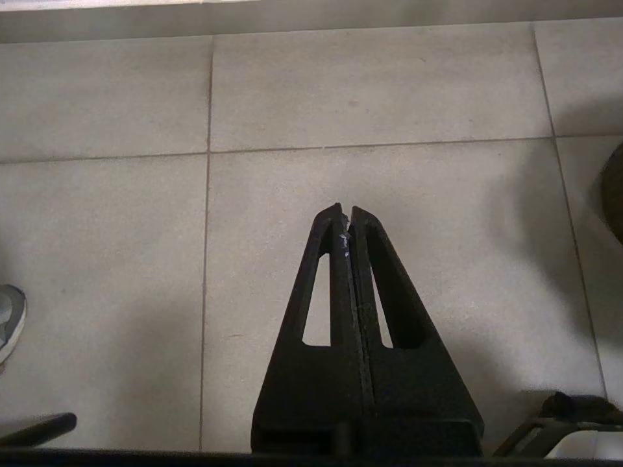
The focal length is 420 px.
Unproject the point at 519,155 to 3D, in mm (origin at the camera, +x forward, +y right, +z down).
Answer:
(712, 346, -131)

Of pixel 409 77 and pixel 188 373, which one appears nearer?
pixel 188 373

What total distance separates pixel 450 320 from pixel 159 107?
604mm

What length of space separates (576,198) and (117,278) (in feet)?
2.47

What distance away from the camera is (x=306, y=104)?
0.74 metres

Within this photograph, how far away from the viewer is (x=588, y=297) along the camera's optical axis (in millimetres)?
655

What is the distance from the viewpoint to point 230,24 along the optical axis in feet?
2.49

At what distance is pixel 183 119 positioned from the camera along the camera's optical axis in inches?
29.26

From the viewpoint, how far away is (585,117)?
0.72 metres

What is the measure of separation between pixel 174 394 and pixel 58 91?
571mm

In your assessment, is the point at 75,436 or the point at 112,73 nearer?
the point at 75,436

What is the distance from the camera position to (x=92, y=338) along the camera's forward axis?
66.4 centimetres

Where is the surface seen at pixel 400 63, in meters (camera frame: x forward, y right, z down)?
(0.758, 0.157, -0.301)

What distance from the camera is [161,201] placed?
2.328ft

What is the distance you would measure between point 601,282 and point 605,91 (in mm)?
334

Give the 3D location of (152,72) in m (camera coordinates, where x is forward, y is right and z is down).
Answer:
(0.765, -0.287, -0.289)

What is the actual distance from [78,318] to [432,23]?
2.580ft

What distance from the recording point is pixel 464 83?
74.5 centimetres

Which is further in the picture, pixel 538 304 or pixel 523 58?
pixel 523 58

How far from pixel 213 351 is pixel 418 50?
0.62 m

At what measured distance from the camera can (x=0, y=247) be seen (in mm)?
701
